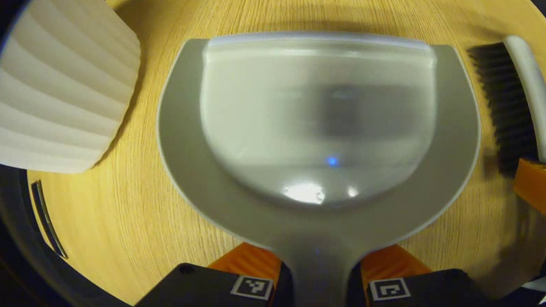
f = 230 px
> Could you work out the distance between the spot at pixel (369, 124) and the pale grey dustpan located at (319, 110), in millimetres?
Roughly 35 mm.
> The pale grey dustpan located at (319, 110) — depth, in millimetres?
138 mm or so.
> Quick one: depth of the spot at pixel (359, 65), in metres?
Roughly 0.129 m.
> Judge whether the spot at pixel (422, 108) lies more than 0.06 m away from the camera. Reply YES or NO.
YES
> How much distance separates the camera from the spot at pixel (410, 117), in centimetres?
Roughly 12.6 cm from the viewpoint.
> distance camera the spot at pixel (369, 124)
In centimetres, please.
It's about 13.2 cm away.
